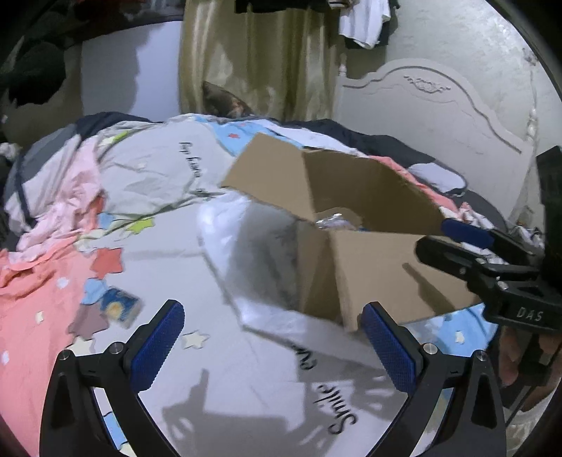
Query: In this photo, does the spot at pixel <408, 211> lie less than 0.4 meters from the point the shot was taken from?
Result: yes
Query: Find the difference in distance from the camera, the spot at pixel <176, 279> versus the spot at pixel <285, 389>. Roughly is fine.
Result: around 0.11 meters
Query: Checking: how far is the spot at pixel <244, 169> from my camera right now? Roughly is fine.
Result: around 0.19 meters
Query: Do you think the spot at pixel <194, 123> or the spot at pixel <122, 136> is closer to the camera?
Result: the spot at pixel <122, 136>
